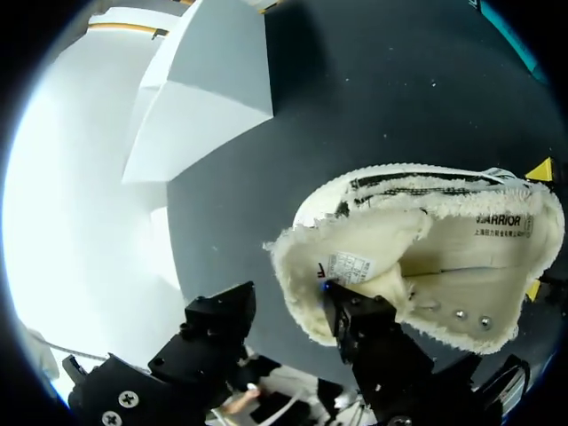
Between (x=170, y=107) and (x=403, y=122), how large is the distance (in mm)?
222

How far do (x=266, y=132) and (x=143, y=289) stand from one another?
4.482ft

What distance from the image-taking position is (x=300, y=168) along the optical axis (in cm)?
19.6

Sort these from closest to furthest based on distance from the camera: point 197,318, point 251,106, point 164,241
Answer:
point 197,318, point 251,106, point 164,241

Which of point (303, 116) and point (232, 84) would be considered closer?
point (232, 84)

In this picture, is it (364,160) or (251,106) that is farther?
(251,106)

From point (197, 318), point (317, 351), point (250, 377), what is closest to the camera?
point (197, 318)

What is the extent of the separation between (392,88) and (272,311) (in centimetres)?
31.0

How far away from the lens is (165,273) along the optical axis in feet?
3.46

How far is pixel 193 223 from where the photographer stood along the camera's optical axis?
1.136ft

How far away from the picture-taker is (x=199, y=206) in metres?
0.33

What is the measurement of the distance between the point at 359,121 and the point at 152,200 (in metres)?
1.36

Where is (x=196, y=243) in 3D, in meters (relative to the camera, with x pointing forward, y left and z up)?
(0.349, 0.197, -0.049)

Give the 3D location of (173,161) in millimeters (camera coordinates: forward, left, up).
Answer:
(287, 222, 108)

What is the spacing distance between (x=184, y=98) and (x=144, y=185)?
125.1 centimetres

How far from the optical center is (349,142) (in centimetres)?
16.3

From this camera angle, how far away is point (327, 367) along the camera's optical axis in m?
0.20

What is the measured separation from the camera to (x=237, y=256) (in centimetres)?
27.3

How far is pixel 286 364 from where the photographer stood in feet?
0.81

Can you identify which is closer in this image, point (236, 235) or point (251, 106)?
point (251, 106)

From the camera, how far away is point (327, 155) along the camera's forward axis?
0.582ft

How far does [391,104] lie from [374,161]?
6.2cm

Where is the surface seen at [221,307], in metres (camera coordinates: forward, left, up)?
(0.080, 0.035, -0.043)
